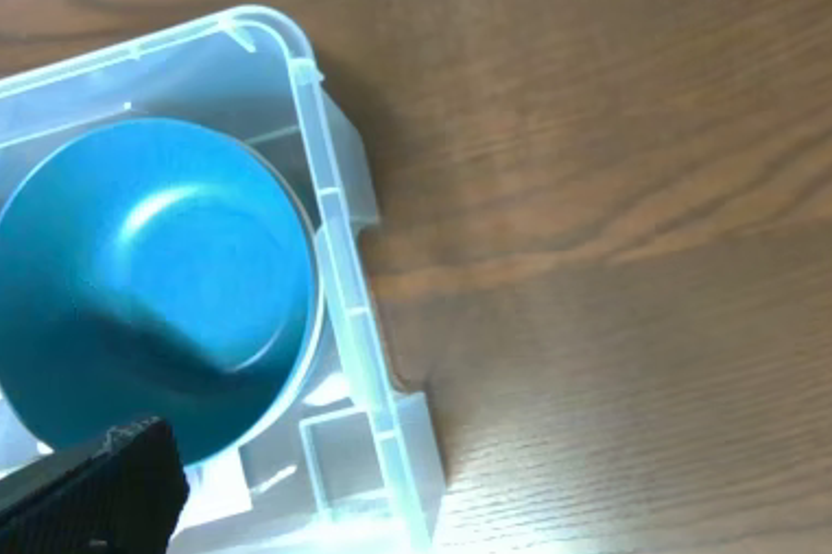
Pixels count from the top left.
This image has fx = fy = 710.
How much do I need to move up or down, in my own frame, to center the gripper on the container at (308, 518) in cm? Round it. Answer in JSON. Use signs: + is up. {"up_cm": -26}
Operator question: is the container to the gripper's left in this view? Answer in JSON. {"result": true}
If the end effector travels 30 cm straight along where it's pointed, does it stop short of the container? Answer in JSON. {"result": false}
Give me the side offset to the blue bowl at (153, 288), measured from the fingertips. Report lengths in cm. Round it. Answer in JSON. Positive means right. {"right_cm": -20}
